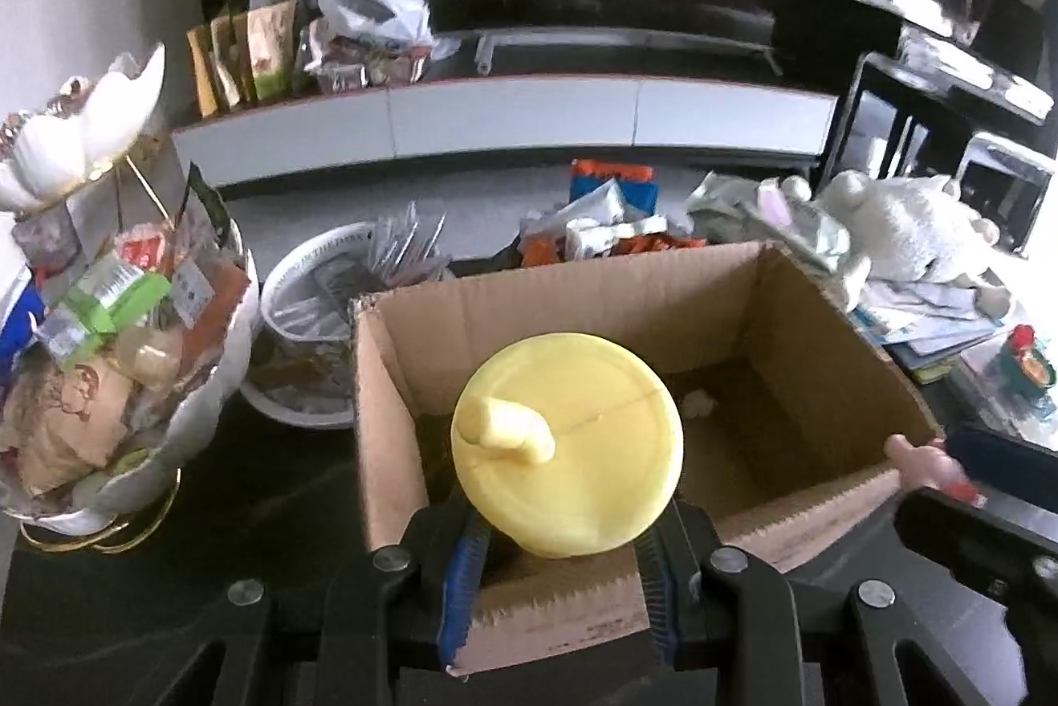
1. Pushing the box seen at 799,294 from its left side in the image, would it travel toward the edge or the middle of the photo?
The edge
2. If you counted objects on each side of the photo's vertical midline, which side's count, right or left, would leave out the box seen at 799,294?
Left
